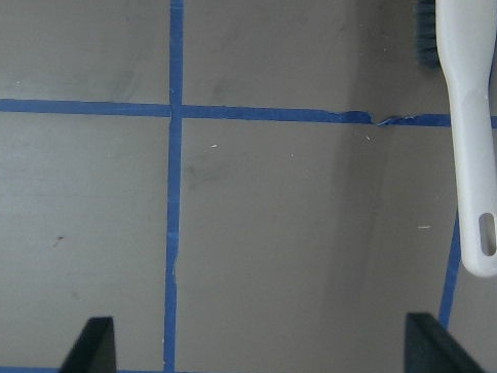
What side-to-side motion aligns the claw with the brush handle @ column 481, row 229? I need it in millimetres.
154 mm right
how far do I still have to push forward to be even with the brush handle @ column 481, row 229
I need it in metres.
0.144 m
